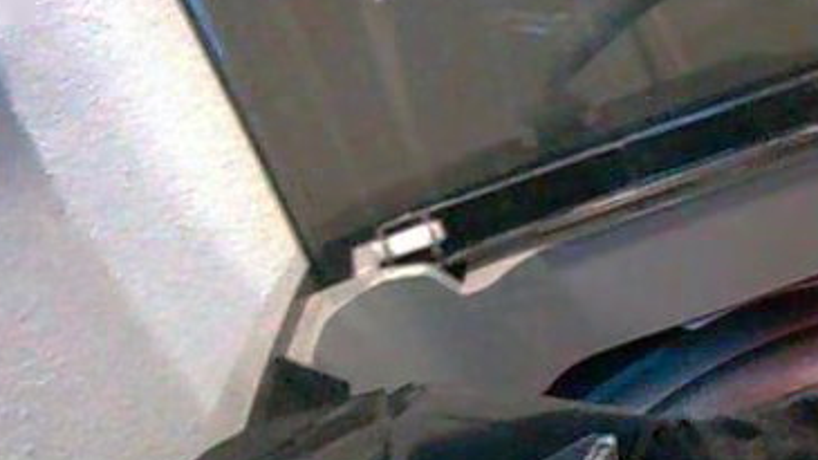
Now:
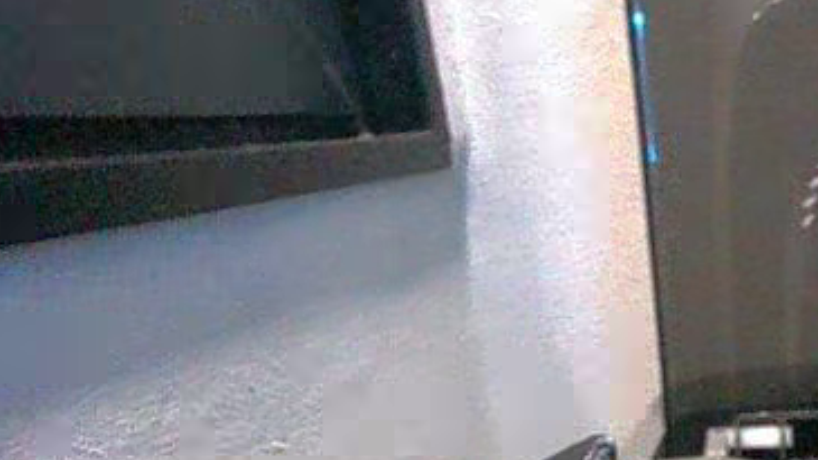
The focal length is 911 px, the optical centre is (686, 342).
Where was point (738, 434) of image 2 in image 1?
[385, 244]
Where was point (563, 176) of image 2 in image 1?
[115, 26]
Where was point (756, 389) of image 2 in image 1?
[393, 201]
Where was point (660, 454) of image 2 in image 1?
[309, 288]
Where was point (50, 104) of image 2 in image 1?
out of view
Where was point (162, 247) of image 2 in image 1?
out of view
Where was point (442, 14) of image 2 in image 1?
out of view
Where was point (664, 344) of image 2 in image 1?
[273, 173]
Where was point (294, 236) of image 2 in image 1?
out of view
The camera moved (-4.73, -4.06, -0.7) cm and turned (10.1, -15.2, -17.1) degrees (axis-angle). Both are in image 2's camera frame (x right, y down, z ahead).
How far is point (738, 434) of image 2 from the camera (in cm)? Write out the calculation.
In image 1: (385, 244)
Lens distortion: small
With the camera's turn undone = (385, 244) rotated by (-10.1, 15.2, 17.1) degrees = (652, 360)
Parallax in x = 652 - 738 = -86 px
Pixels from centre = 652 - 686 = -34 px
Depth = (focal length × move right - pixels from centre × move ahead) / parallax = (911 × (-4.73) - (-34) × (-0.7)) / (-86) = (-4309.03 - 23.8) / (-86) = -4332.83 / (-86) = 50.4 cm
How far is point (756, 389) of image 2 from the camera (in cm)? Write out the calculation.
In image 1: (393, 201)
Lens distortion: small
With the camera's turn undone = (393, 201) rotated by (-10.1, 15.2, 17.1) degrees = (671, 324)
Parallax in x = 671 - 756 = -85 px
Pixels from centre = 671 - 686 = -15 px
Depth = (focal length × move right - pixels from centre × move ahead) / parallax = (911 × (-4.73) - (-15) × (-0.7)) / (-85) = (-4309.03 - 10.5) / (-85) = -4319.53 / (-85) = 50.8 cm
